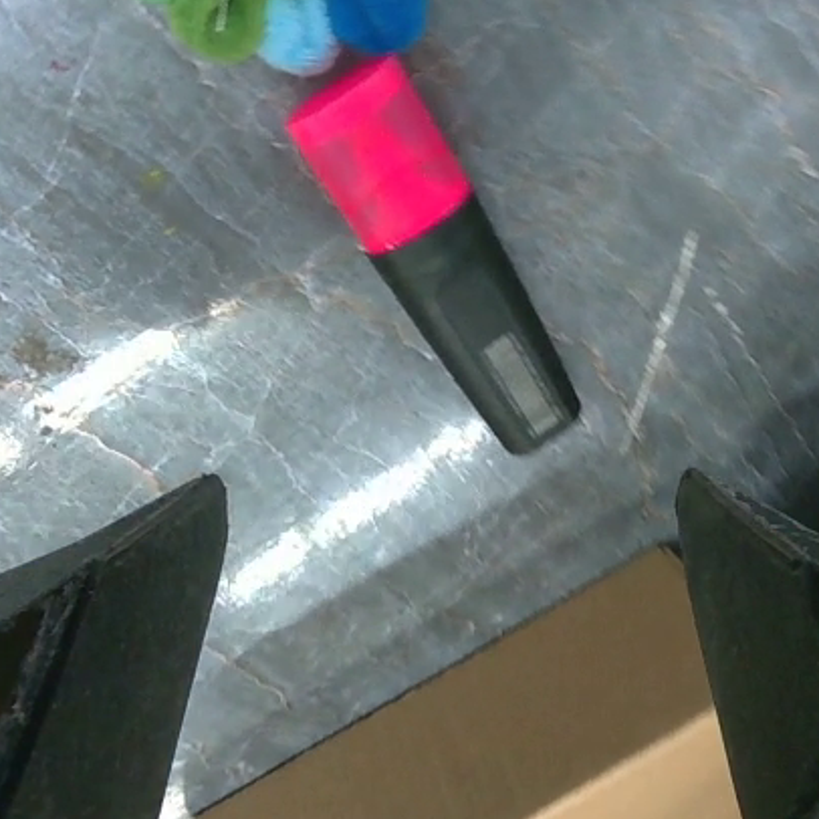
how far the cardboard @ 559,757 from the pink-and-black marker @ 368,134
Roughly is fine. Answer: It's about 17 cm.
